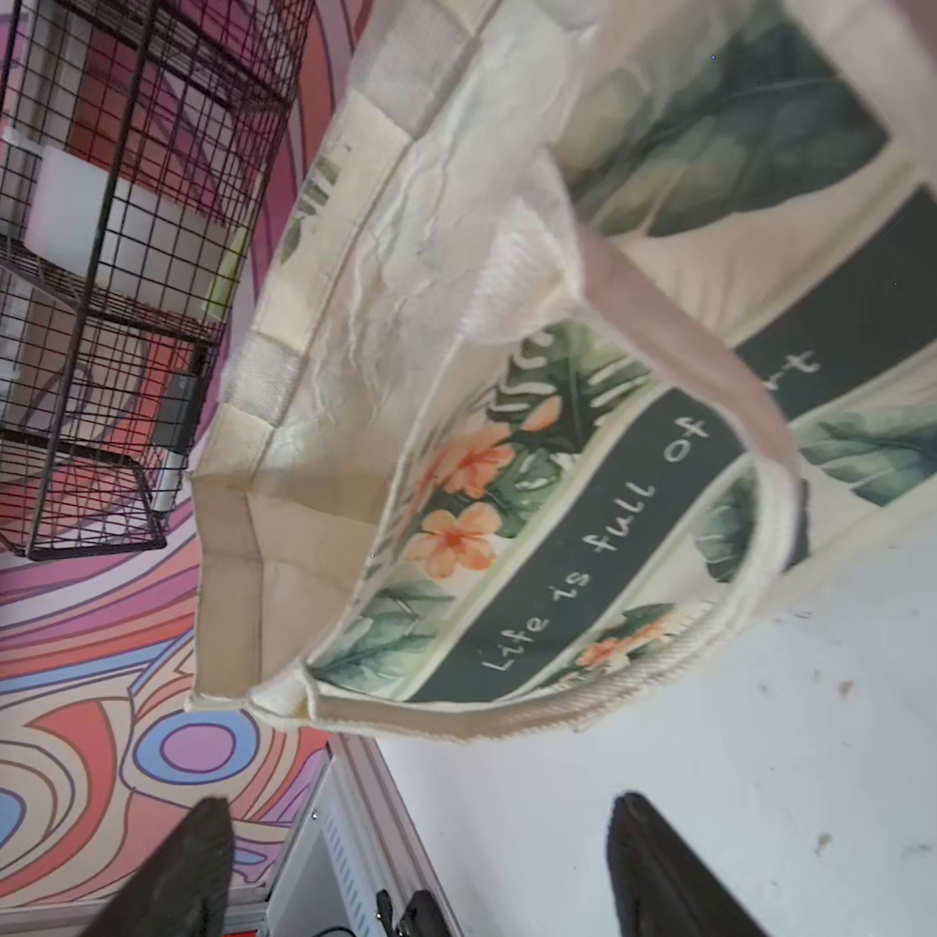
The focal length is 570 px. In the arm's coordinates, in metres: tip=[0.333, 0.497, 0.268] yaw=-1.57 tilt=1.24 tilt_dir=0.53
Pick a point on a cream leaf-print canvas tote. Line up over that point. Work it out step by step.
Cream leaf-print canvas tote: at (650, 439)
Where the gripper would land: (933, 820)
Error right in the image ≈ -0.007 m
Error up in the image ≈ 0.119 m
Image right, in the arm's axes = (cos(yaw), sin(yaw)) = (cos(-1.57), sin(-1.57)) = (0.001, -1.000)
Image up, in the arm's axes = (-sin(yaw), cos(yaw)) = (1.000, 0.001)
Move = error right × image right + error up × image up = -0.007 × (0.001, -1.000) + 0.119 × (1.000, 0.001) = (0.119, 0.007) m
Goal = tip + move = (0.333, 0.497) + (0.119, 0.007) = (0.452, 0.504) m
Distance to move = √(0.119² + 0.007²) = 0.119 m
Lined up before the move (within 0.02 m)? 0.119 ≥ 0.02, so no
